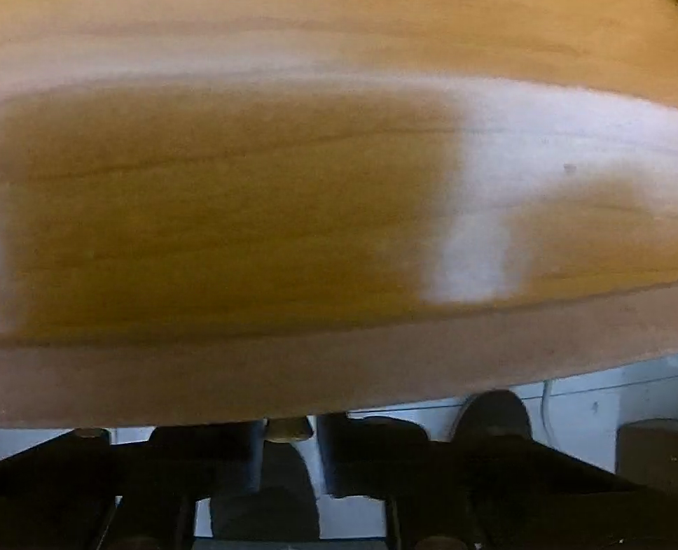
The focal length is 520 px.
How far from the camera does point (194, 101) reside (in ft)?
0.21

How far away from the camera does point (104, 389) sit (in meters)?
0.07

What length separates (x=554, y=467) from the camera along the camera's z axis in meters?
0.08

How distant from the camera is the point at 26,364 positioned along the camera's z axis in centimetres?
6.4
